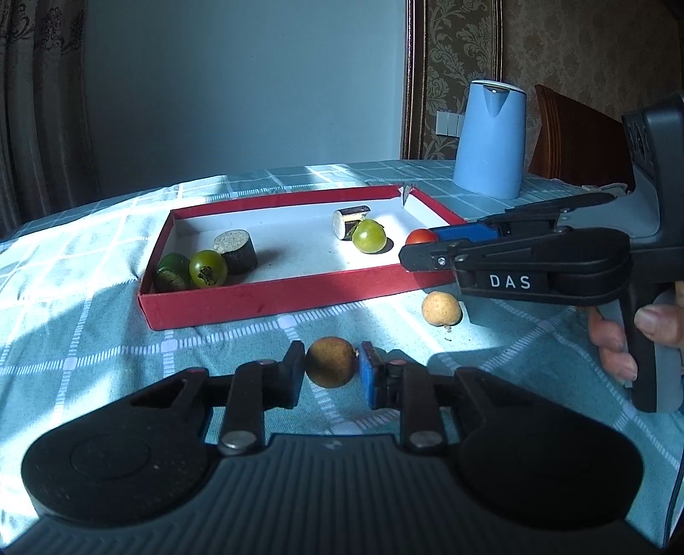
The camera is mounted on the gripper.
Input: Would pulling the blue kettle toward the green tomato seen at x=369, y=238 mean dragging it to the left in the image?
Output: Yes
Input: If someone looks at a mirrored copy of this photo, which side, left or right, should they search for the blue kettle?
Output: Left
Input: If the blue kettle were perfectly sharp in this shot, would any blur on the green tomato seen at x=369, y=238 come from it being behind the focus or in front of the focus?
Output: In front of the focus
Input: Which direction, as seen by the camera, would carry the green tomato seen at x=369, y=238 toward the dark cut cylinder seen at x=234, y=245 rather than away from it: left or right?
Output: Left
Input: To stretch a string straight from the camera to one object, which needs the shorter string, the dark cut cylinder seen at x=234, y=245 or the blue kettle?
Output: The dark cut cylinder
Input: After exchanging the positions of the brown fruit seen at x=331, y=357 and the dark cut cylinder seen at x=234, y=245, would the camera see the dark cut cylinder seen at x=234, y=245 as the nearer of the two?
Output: Yes
